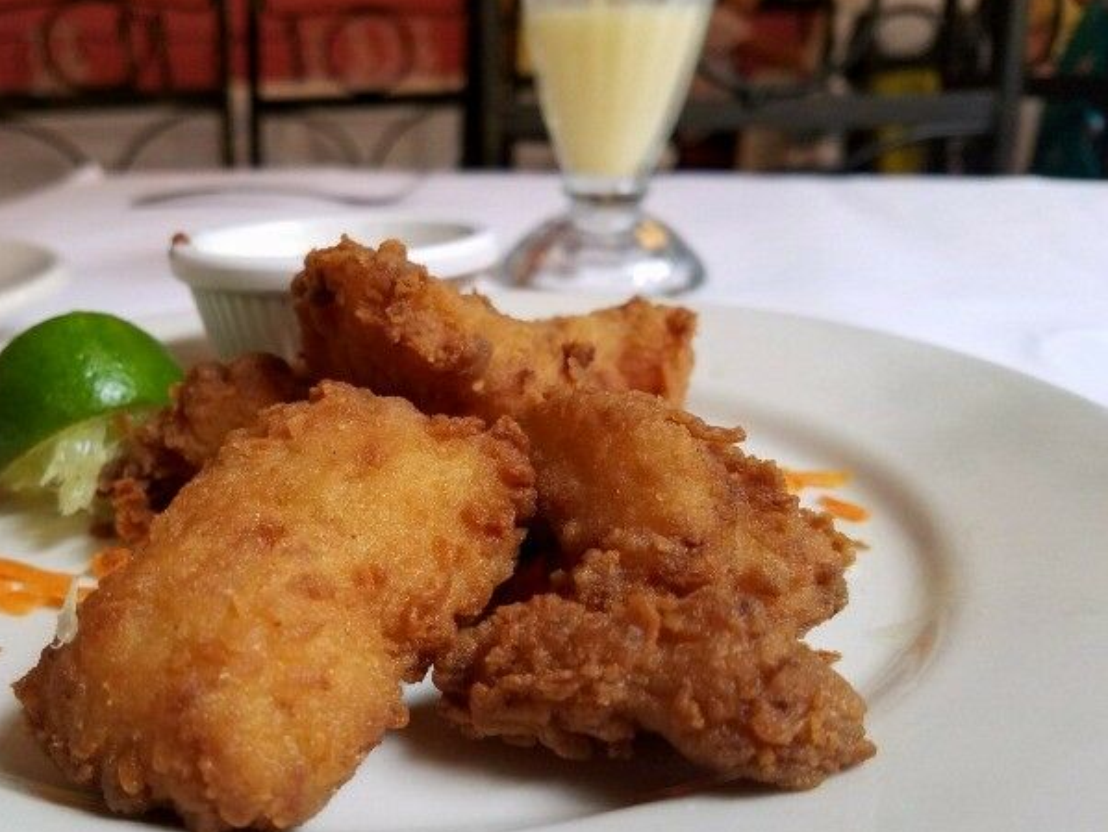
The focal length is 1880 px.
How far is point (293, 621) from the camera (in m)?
0.302
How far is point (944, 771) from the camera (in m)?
0.283
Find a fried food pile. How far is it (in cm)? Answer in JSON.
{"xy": [445, 558], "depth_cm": 32.2}
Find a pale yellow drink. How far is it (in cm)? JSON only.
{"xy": [614, 80], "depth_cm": 57.0}
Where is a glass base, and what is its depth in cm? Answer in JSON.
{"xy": [604, 260], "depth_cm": 57.3}
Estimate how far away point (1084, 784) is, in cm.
27.6
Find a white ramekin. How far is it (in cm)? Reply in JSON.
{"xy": [277, 256], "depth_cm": 46.2}
